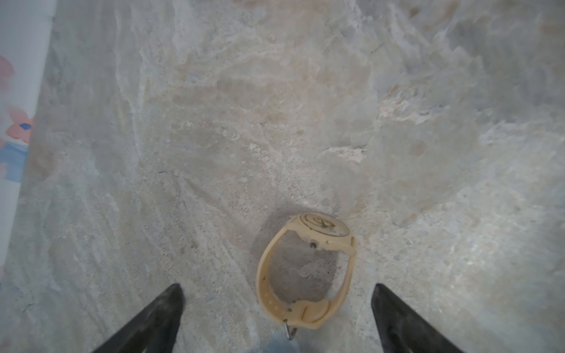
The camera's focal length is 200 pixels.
Figure out the length of the cream-coloured plastic wristwatch. Report lengths in centimetres. Round it. Spell it out.
eight centimetres
